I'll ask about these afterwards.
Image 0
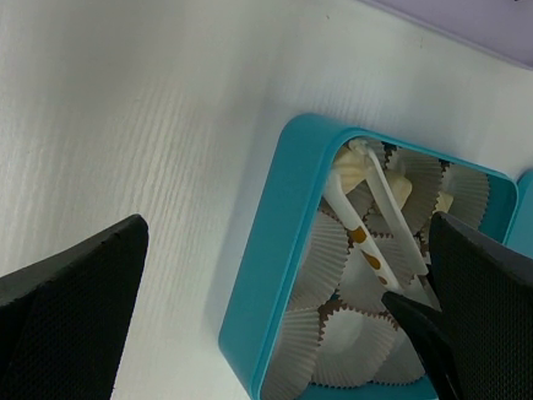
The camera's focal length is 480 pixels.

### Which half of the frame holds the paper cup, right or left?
Right.

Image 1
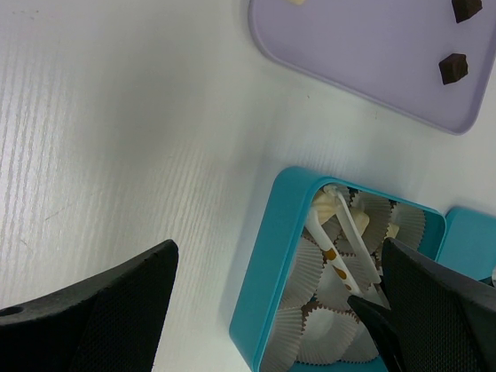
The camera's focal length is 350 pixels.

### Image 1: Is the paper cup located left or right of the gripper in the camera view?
Right.

